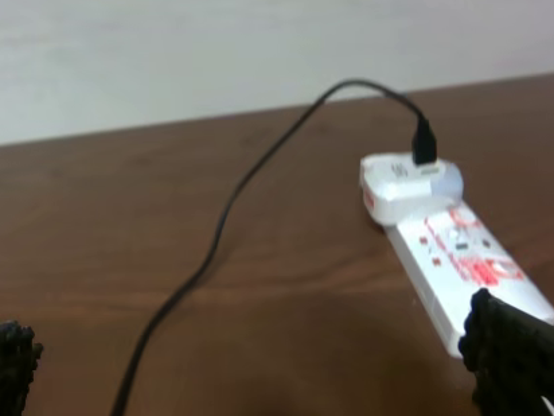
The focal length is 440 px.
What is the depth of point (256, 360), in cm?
27.9
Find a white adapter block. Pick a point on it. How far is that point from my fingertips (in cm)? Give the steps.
Where the fingertips would meet: pixel (230, 348), depth: about 9.5 cm
White adapter block: pixel (455, 257), depth: about 29.3 cm
Ahead = object depth - fingertip depth = 29.3 - 9.5 = 19.8 cm
Right of the fingertips: about 15.1 cm
Down from the fingertips: about 1.2 cm
Straight-line distance = sqrt(ahead^2 + right^2 + down^2) = sqrt(19.8^2 + 15.1^2 + 1.2^2) = 24.9 cm
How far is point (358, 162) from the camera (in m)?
0.466
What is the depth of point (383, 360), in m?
0.266
